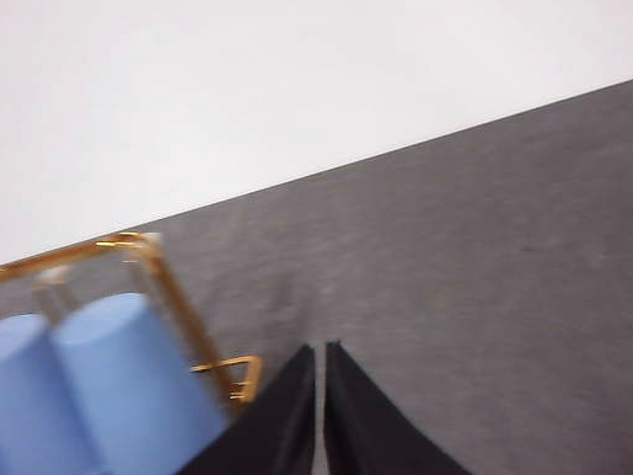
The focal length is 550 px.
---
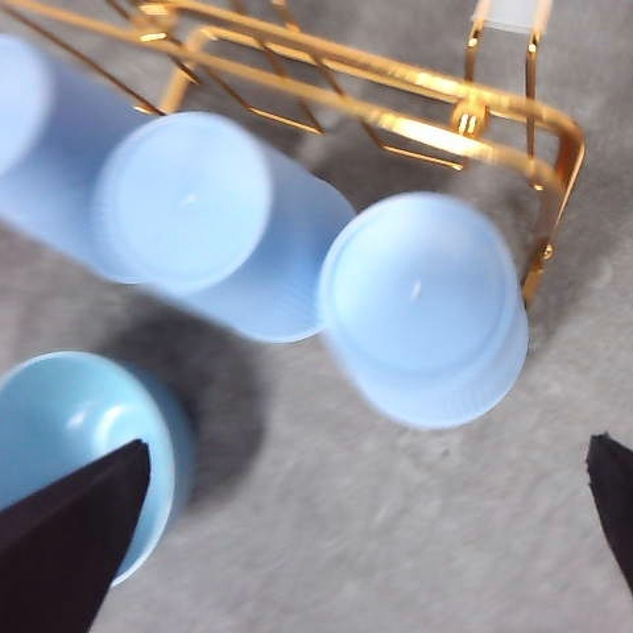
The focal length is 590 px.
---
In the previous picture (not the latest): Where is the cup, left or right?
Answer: Left.
